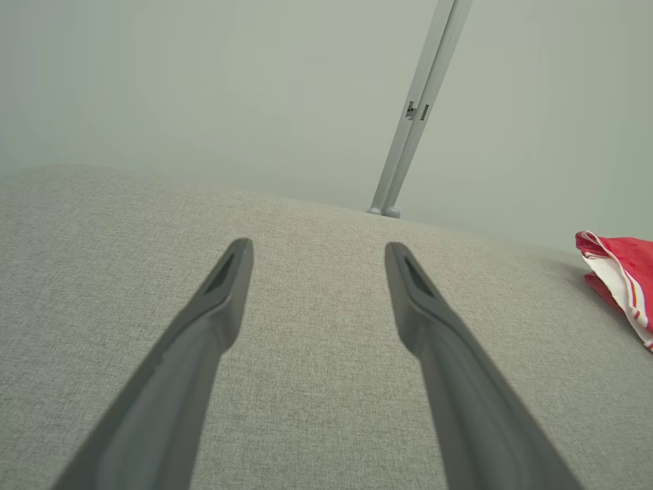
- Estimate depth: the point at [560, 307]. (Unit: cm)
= 38.0
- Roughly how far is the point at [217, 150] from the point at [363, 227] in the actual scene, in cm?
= 43.4
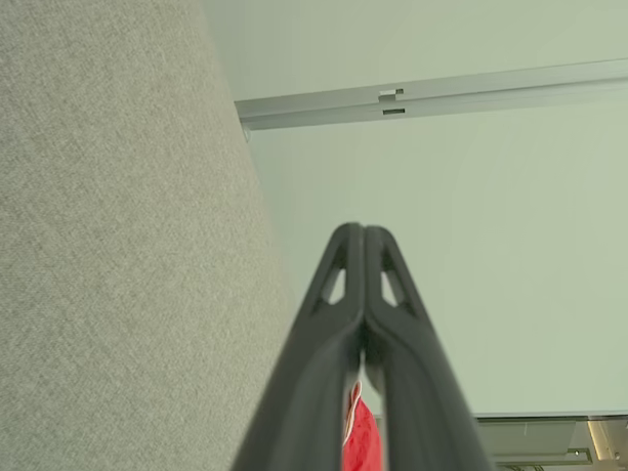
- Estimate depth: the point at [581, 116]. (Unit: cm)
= 69.8
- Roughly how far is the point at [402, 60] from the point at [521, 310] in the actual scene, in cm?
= 58.9
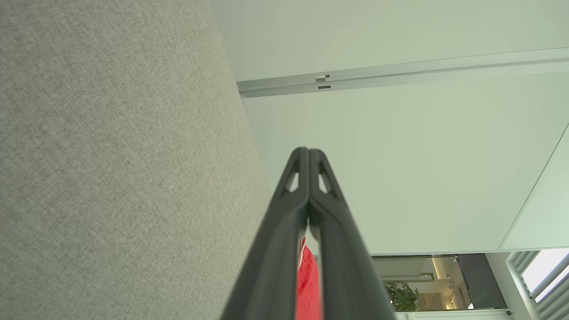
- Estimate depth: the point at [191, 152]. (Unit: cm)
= 25.3
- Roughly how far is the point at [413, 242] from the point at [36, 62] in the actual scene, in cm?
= 130.6
